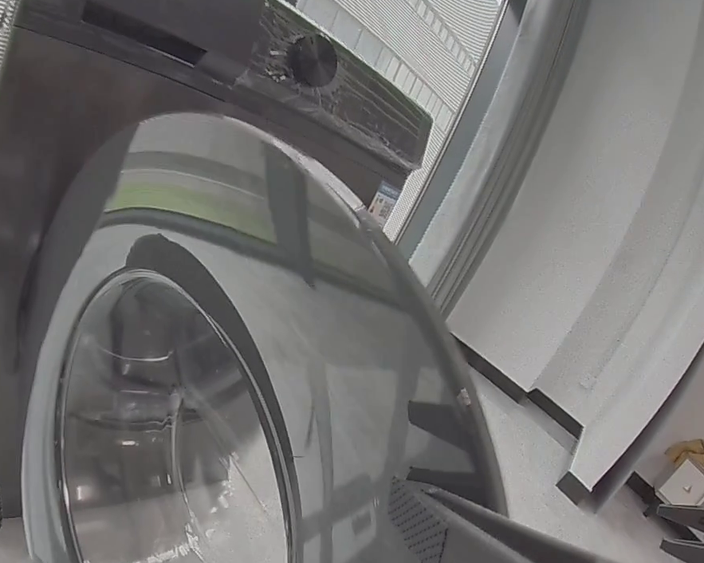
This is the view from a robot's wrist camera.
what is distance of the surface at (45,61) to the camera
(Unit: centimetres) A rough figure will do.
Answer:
It's 24 centimetres away.
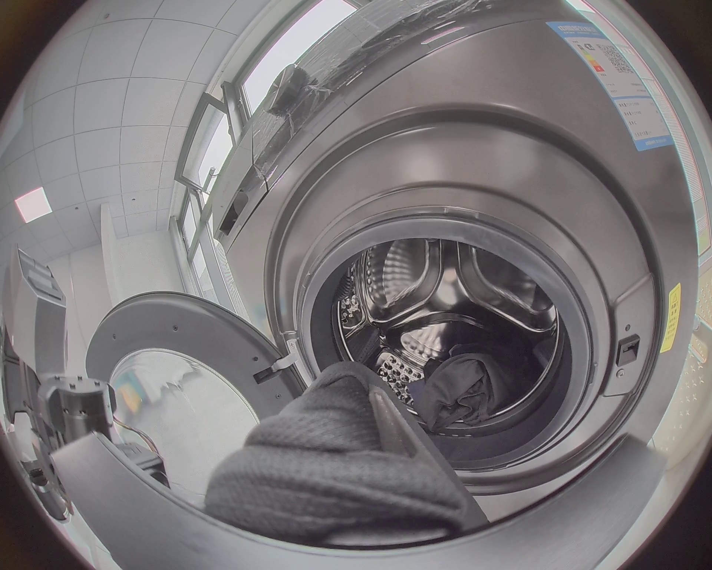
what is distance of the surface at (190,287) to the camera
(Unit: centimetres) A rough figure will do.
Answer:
It's 251 centimetres away.
